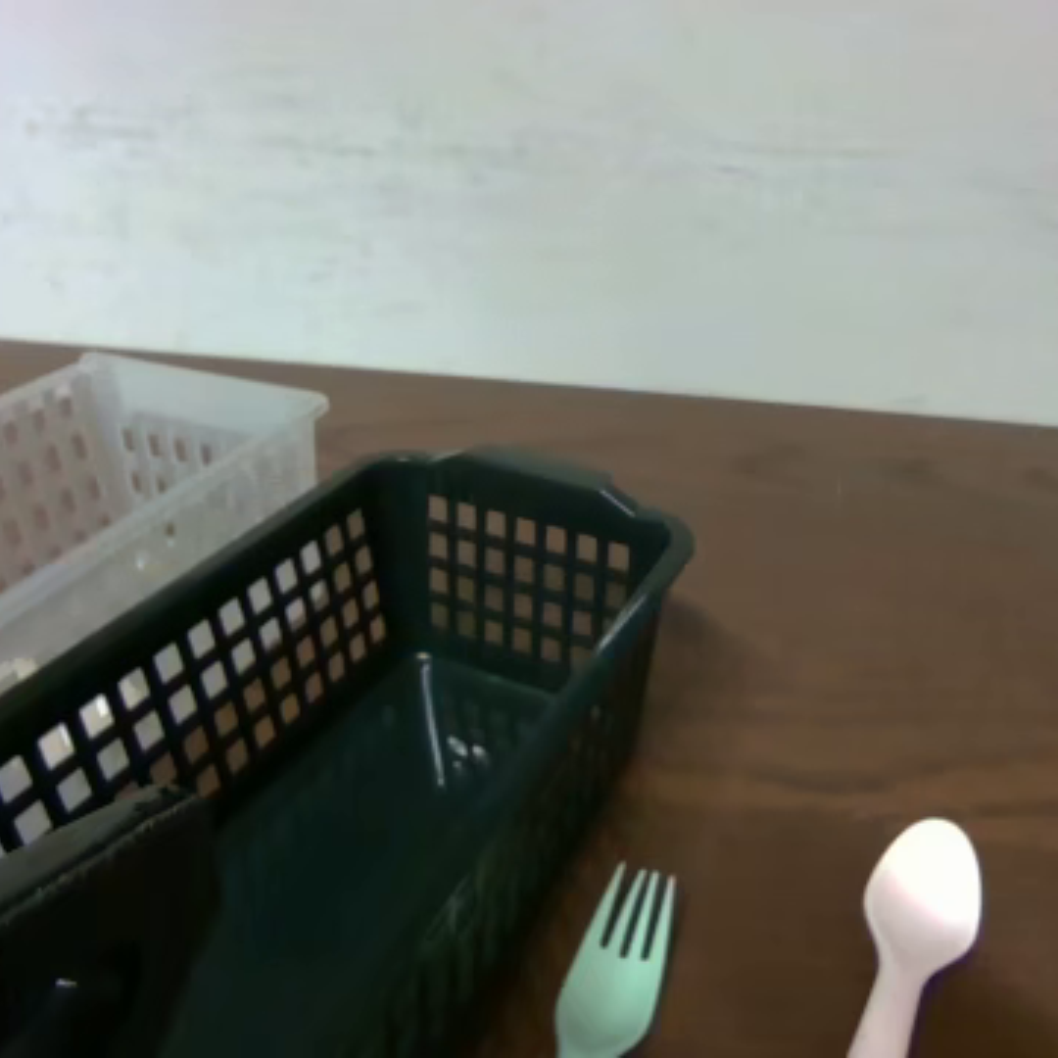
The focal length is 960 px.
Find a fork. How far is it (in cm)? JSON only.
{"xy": [612, 985], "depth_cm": 26.4}
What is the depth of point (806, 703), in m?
0.371
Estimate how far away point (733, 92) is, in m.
0.523
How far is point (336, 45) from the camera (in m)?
0.526
